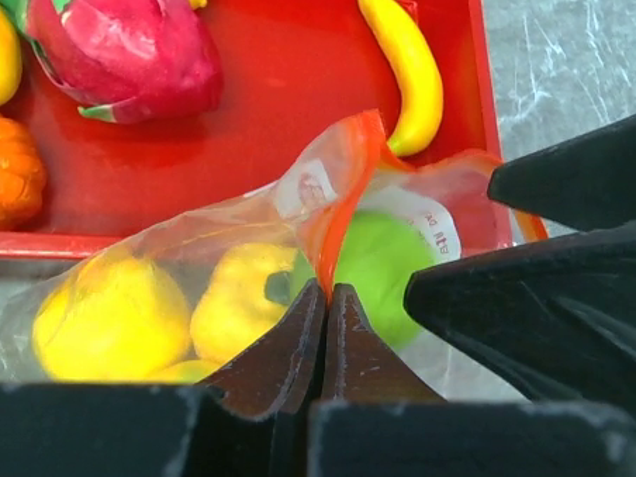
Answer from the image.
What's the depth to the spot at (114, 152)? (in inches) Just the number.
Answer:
15.6
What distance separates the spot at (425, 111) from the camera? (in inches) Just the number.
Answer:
17.8
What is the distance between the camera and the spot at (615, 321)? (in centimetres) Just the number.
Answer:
10.5
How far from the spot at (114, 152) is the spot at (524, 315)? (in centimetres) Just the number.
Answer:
34.7
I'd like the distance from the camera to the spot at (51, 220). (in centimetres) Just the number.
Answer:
37.3
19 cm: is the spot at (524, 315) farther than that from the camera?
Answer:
nope
